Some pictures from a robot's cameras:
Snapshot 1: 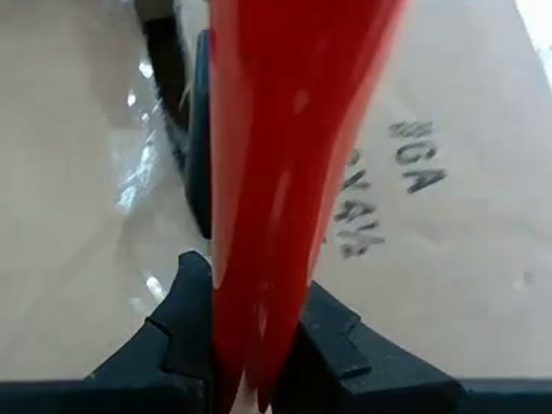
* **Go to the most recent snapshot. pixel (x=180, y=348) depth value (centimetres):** 6.4
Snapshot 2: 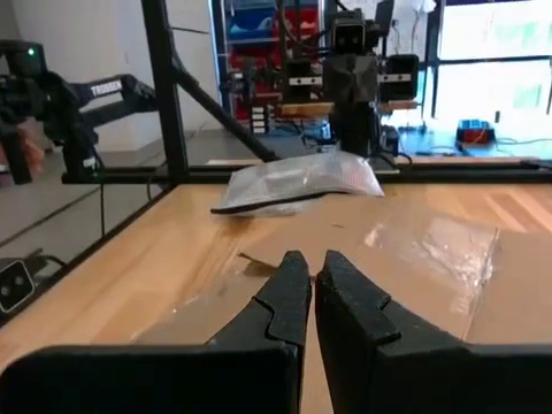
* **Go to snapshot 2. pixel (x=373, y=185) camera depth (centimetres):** 56.9
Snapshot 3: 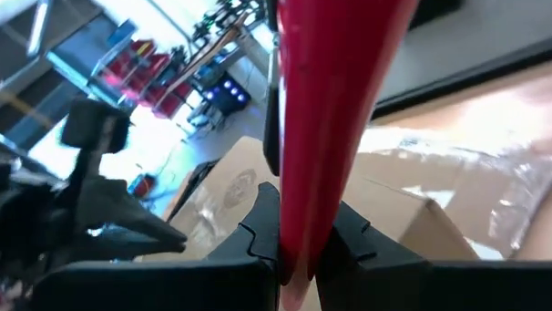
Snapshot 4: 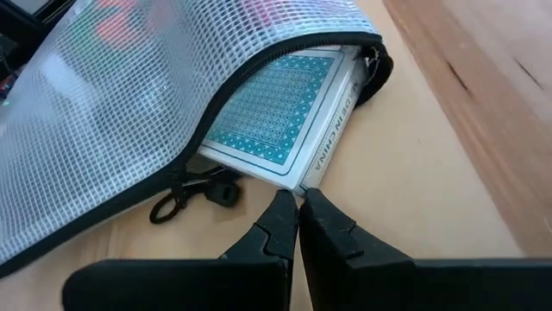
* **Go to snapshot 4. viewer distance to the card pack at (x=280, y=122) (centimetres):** 11.5
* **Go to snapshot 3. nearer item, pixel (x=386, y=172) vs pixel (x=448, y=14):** pixel (x=386, y=172)
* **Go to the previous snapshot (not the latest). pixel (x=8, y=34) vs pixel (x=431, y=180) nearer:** pixel (x=431, y=180)
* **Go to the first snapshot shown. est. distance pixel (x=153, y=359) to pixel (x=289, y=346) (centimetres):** 2.3
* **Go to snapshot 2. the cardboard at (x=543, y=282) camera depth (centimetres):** 37.7
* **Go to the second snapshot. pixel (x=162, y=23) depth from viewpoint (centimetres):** 65.9
